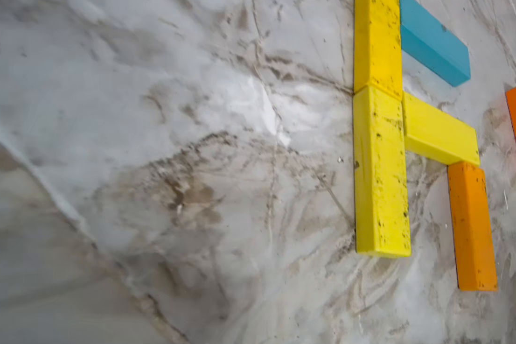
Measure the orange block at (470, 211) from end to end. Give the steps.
True size ~ 8.6 cm
Opposite edges: (465, 161), (478, 290)
Size in the image = sqrt((478 - 465)**2 + (290 - 161)**2) = 130 px
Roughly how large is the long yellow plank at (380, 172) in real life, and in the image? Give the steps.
True size ~ 8.9 cm
Opposite edges: (379, 90), (383, 256)
Size in the image = sqrt((383 - 379)**2 + (256 - 90)**2) = 166 px
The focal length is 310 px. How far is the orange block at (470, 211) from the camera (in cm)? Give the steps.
Depth = focal length * true size / size in the image = 310 * 8.6 / 130 = 20.5 cm
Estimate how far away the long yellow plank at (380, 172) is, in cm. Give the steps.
Depth = focal length * true size / size in the image = 310 * 8.9 / 166 = 16.6 cm
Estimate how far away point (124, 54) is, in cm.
11.8
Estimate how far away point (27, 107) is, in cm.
9.9
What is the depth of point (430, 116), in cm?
21.0
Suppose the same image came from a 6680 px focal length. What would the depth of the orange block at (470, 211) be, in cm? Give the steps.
Depth = focal length * true size / size in the image = 6680 * 8.6 / 130 = 441.9 cm
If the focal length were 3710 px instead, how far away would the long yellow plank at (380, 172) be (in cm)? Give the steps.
Depth = focal length * true size / size in the image = 3710 * 8.9 / 166 = 198.9 cm
